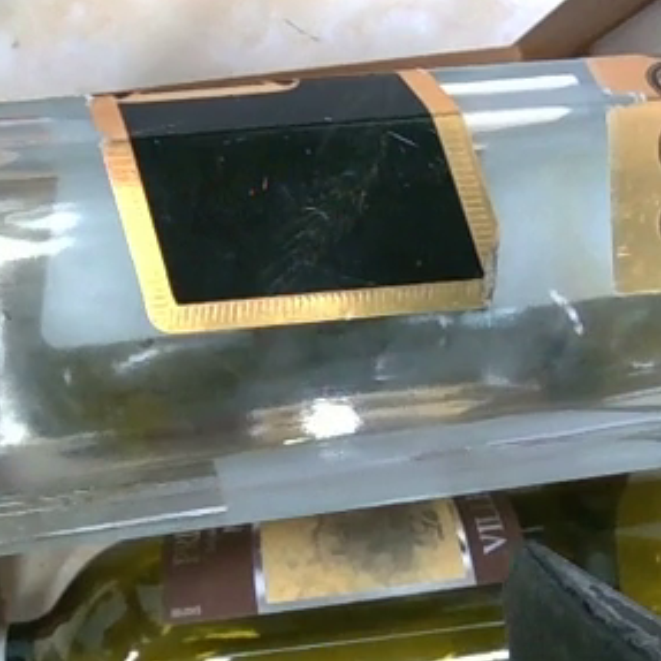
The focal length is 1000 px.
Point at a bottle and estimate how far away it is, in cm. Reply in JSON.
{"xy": [102, 318], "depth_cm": 14.5}
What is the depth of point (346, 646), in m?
0.27
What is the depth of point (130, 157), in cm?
14.7
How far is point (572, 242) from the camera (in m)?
0.15
